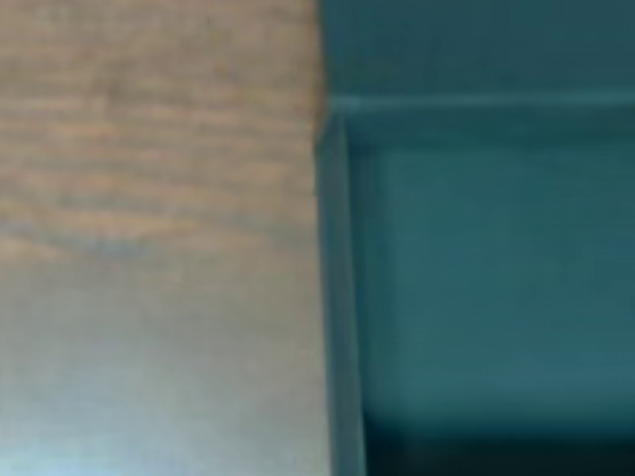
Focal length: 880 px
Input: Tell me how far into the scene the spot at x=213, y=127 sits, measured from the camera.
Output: about 39.5 cm
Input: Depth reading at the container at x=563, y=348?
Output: about 40.1 cm
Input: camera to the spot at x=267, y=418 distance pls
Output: about 39.1 cm
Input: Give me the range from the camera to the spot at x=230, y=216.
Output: about 39.4 cm
